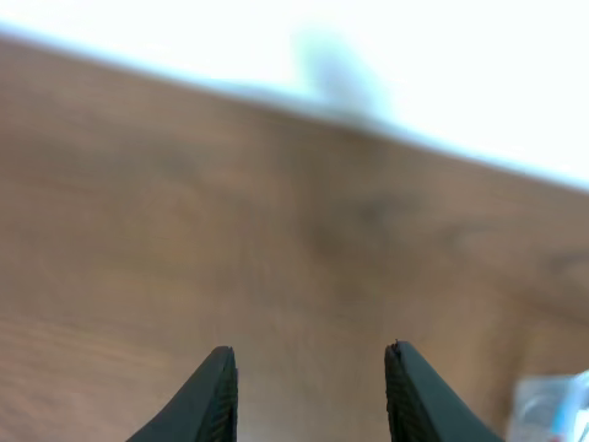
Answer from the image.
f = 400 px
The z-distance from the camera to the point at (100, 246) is 15.1 in.
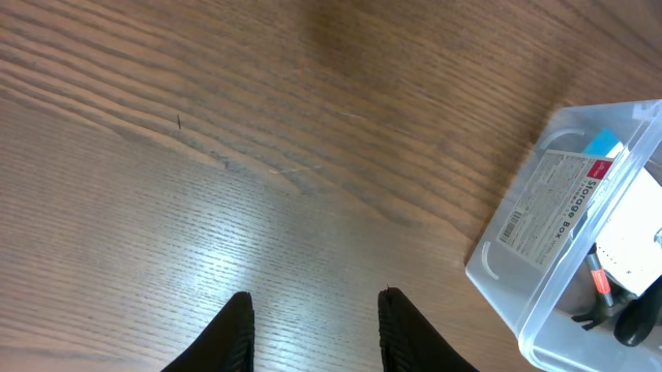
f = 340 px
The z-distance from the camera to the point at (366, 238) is 11.1 in.
